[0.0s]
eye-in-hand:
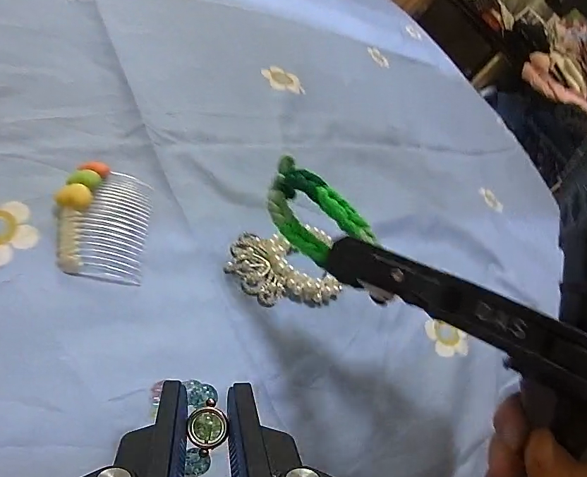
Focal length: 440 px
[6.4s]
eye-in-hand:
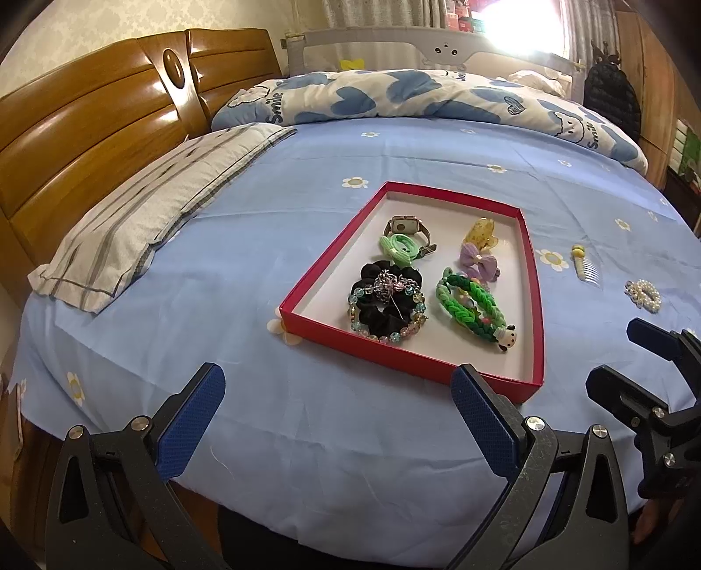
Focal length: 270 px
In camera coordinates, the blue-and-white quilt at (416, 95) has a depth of 72.8 cm.
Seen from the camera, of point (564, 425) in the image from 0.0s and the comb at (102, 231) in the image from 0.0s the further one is the comb at (102, 231) in the image from 0.0s.
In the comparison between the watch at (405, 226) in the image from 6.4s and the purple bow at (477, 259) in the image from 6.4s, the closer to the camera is the purple bow.
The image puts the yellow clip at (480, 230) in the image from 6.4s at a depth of 27.5 cm.
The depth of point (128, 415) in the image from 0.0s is 17.8 cm.
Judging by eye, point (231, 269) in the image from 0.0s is 26.2 cm from the camera.
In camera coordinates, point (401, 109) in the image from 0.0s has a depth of 59.2 cm.
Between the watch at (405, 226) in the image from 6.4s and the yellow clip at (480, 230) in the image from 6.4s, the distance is 9.4 cm.
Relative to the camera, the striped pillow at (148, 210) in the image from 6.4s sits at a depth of 37.2 cm.
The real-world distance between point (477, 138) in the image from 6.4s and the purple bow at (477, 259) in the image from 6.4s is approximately 59.4 cm.
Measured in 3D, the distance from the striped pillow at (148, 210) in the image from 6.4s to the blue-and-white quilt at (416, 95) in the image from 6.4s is 87.2 cm.
